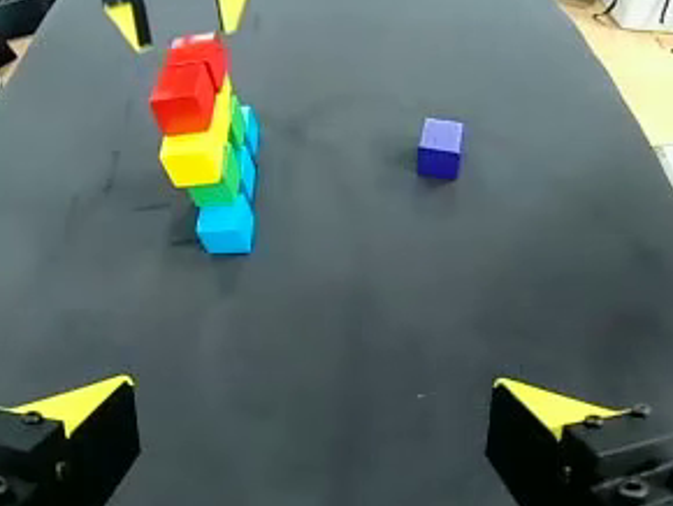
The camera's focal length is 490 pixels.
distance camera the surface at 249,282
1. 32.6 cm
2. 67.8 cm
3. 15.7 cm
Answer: 1
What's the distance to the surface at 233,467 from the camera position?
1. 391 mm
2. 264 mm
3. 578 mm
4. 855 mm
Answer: 2
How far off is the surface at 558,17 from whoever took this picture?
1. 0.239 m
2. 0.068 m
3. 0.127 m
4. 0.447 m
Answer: 4
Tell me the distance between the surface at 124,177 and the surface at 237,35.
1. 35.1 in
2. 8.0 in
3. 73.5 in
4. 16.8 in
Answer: 2
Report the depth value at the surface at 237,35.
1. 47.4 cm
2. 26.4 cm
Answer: 1
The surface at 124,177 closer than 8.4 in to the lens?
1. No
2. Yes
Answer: 1
